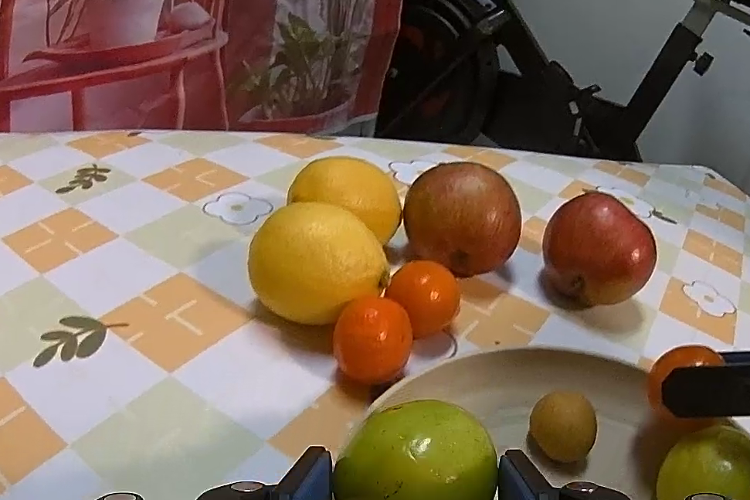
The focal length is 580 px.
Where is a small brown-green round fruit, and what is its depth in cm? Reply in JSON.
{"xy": [562, 417], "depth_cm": 21.5}
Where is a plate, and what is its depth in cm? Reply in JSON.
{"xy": [498, 386], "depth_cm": 23.9}
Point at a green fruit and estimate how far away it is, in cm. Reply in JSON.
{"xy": [416, 473], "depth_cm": 14.0}
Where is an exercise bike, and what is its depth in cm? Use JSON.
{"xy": [446, 86], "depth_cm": 134.1}
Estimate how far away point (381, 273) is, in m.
0.255
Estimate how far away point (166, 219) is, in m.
0.324
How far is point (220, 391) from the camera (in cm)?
23.1
